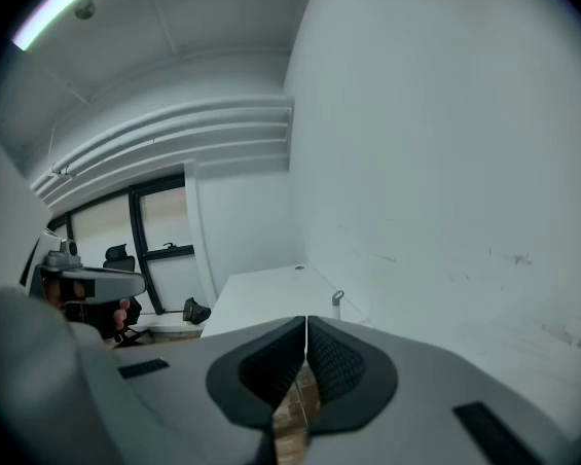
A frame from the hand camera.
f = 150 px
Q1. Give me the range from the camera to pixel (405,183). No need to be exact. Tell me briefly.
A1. The camera depth at pixel (405,183) is 28 cm.

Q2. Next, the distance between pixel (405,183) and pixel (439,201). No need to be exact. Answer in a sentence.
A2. A straight line from pixel (405,183) to pixel (439,201) would be 9 cm long.

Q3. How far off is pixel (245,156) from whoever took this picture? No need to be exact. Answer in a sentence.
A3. The distance between the camera and pixel (245,156) comes out to 150 cm.

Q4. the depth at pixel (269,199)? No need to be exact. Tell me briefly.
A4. Pixel (269,199) is at a depth of 158 cm.

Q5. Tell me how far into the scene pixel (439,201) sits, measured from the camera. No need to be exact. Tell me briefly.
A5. Along the camera's viewing axis, pixel (439,201) is 20 cm out.

